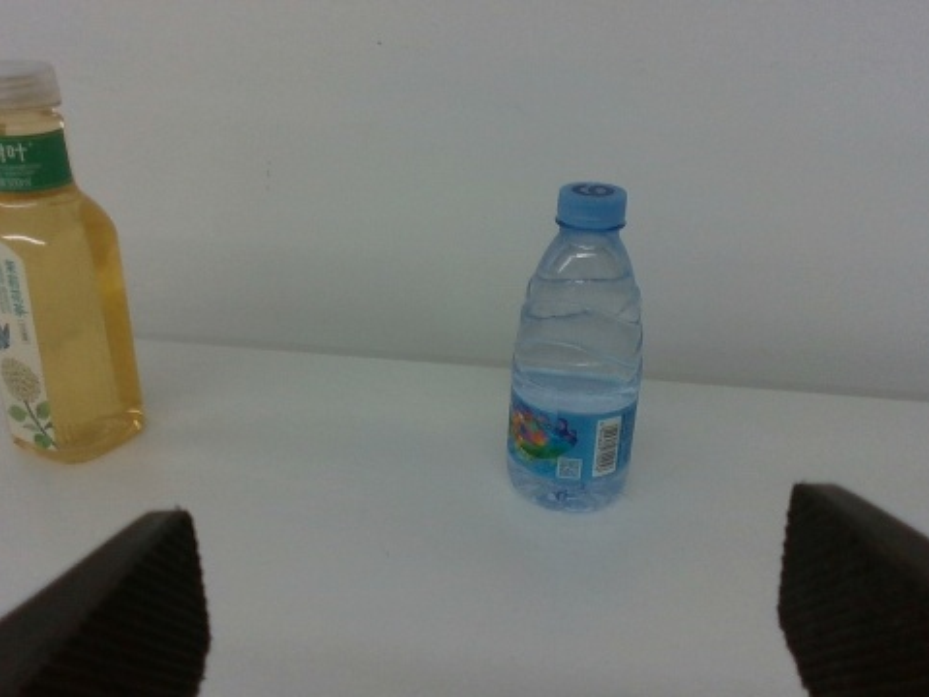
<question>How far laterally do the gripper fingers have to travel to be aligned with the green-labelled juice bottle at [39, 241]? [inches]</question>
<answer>9 inches left</answer>
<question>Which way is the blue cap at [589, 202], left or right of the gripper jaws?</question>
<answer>right</answer>
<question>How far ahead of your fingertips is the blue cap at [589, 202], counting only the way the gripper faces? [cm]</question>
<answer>32 centimetres</answer>
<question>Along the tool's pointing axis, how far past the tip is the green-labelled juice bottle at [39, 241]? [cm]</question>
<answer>33 centimetres</answer>
